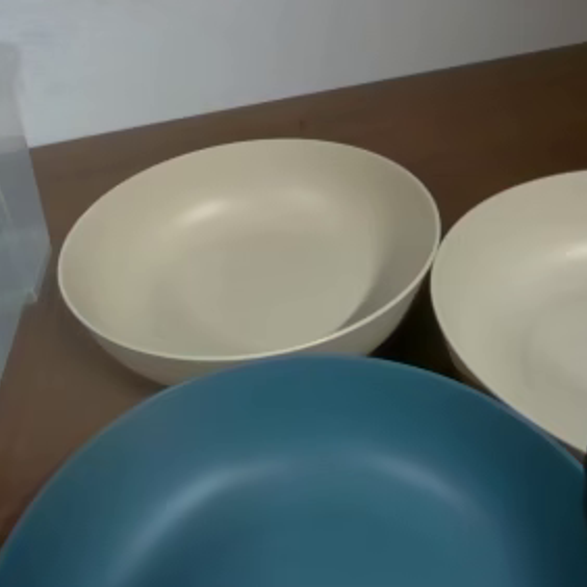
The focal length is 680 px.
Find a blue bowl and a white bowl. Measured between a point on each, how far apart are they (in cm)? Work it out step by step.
Blue bowl: at (313, 477), depth ≈ 27.3 cm
White bowl: at (248, 257), depth ≈ 42.3 cm
Gap across the image ≈ 8.5 cm
Depth gap = 42.3 − 27.3 = 15.0 cm
Straight-line distance = √(gap across the image² + depth gap²) = √(8.5² + 15.0²) = 17.2 cm
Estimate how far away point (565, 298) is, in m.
0.350
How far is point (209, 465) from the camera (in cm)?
27.3
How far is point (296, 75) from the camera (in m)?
0.614
